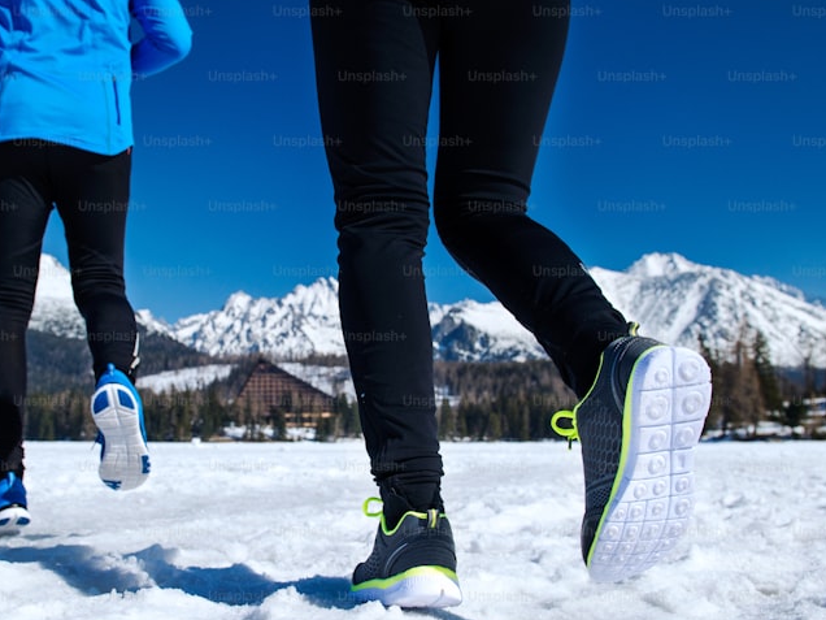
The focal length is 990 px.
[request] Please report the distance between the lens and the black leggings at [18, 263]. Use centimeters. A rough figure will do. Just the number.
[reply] 220
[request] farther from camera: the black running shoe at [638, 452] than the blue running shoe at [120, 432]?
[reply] No
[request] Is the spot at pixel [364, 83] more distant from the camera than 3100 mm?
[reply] No
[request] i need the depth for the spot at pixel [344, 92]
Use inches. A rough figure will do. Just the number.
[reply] 57
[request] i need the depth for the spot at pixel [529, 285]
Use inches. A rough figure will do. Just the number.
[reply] 53
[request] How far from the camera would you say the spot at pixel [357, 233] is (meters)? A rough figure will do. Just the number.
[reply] 1.44
